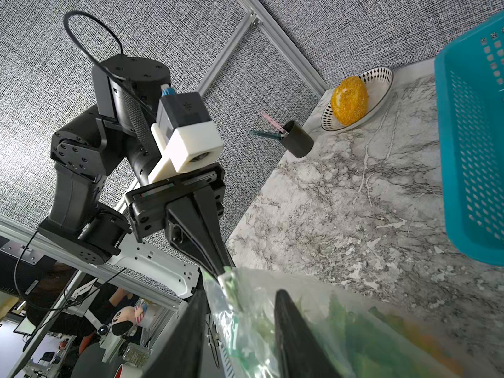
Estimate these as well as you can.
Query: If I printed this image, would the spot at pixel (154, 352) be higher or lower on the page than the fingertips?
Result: lower
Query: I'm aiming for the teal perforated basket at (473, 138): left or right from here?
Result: right
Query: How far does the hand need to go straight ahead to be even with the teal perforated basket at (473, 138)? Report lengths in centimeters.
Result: 22.6
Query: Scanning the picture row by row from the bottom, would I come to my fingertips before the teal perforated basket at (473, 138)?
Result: yes
